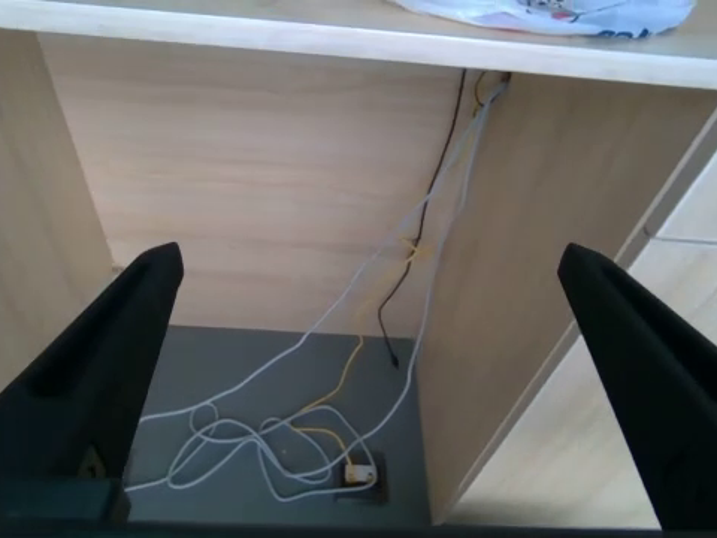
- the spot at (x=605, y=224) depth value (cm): 53.2
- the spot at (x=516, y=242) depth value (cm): 75.1
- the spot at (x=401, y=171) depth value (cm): 101.0
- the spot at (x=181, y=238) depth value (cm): 114.5
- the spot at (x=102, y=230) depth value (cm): 111.0
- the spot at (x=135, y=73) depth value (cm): 87.1
